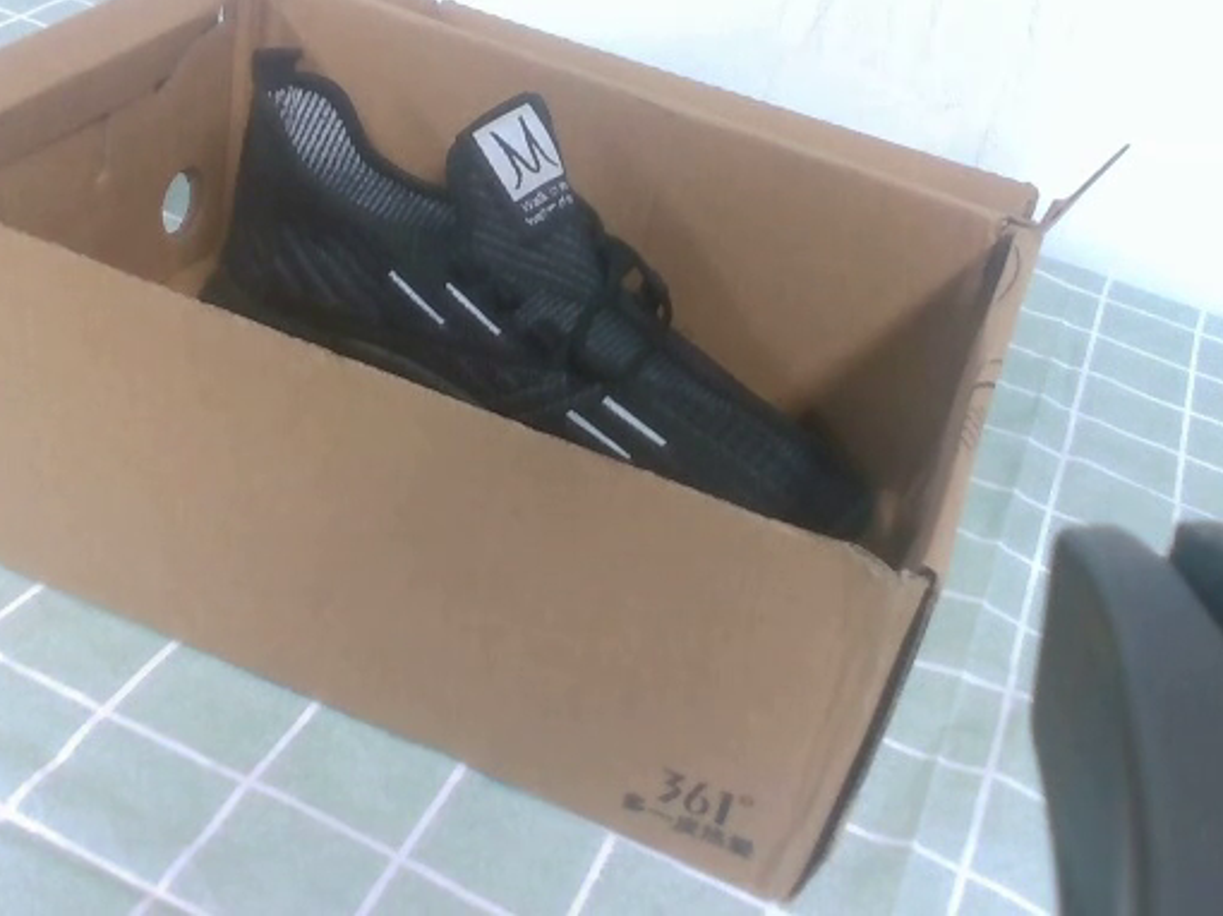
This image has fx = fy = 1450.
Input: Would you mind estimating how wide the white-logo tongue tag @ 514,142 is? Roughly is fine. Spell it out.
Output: Twenty-five millimetres.
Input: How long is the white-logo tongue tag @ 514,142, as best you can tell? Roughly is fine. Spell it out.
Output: Thirty-seven millimetres.
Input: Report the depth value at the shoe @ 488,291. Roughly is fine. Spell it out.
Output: Five hundred four millimetres.
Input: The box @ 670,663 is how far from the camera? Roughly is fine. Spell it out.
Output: Three hundred sixty-eight millimetres.
